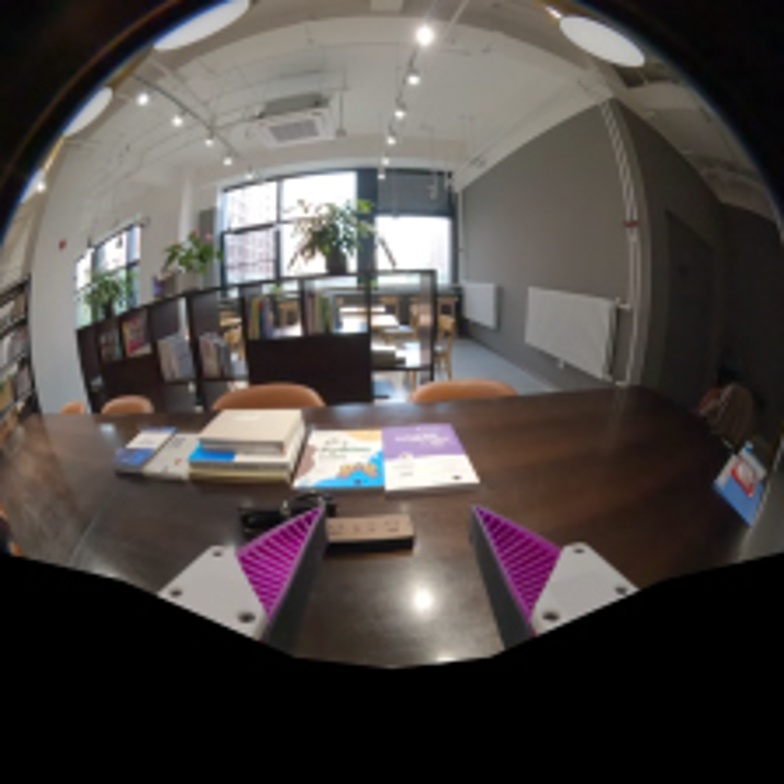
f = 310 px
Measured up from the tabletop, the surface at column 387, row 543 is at 0.7 inches.
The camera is 15.9 inches above the tabletop.
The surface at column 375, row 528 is 1.2 inches above the tabletop.
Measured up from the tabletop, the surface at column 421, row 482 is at 0.7 inches.
